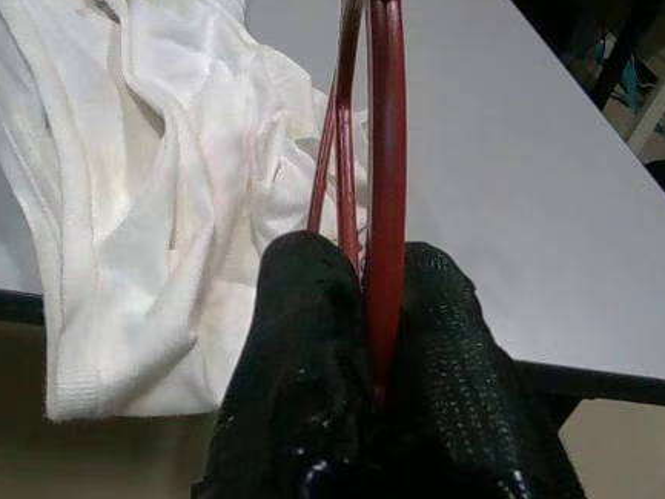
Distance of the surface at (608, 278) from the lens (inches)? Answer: About 12.1 in.
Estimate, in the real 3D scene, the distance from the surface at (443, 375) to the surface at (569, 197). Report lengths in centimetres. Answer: About 32.3 cm.
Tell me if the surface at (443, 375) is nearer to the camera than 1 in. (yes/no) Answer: No.
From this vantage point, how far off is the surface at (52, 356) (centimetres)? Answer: About 18.9 cm.
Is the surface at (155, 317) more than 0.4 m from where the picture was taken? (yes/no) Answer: No.
